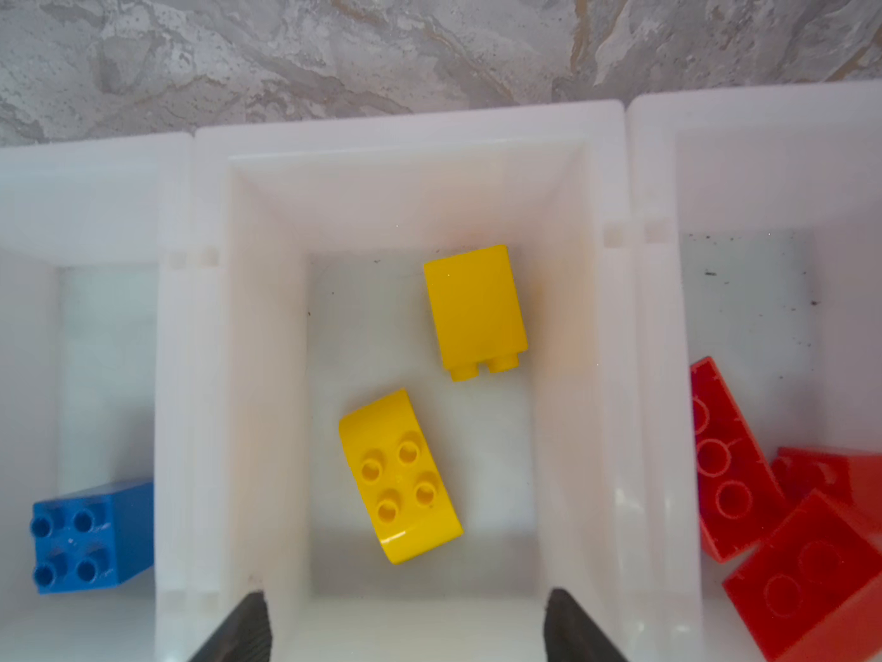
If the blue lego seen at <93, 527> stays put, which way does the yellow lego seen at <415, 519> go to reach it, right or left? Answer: Left.
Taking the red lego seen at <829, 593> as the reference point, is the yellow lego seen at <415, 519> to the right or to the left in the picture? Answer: Left.
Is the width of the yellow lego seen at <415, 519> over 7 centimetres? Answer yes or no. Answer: No.
